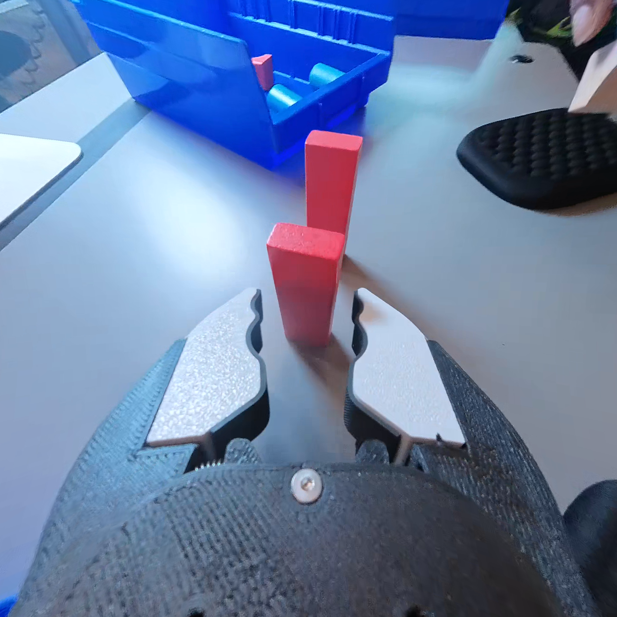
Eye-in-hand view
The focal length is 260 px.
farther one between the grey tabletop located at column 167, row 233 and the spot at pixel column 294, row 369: grey tabletop located at column 167, row 233
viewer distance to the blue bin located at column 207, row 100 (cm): 26
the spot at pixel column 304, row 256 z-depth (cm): 10
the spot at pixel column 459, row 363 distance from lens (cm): 17
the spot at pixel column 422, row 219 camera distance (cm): 24
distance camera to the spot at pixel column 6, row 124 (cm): 33
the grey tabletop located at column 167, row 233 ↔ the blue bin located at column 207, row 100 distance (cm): 14
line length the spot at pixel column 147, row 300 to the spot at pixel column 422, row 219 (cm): 24
